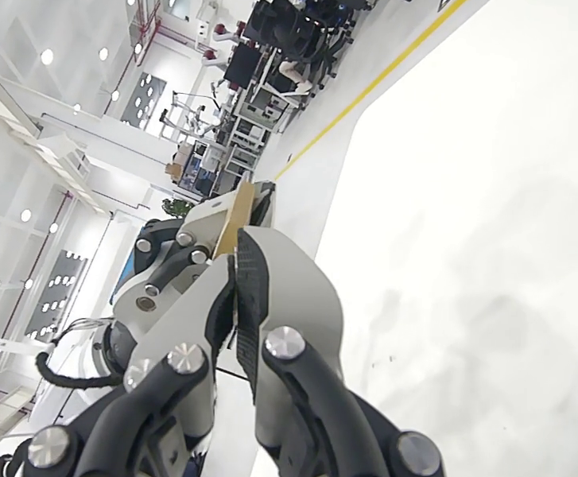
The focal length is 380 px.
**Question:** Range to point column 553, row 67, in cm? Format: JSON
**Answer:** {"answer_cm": 27.4}

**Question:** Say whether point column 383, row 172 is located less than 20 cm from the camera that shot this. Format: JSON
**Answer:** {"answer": false}

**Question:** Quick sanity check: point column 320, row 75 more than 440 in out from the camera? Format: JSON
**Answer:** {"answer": false}

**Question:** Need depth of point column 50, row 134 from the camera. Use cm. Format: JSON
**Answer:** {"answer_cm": 491.5}

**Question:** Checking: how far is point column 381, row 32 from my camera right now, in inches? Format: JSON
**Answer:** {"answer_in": 126.1}

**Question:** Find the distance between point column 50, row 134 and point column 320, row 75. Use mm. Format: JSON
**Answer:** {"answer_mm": 3736}

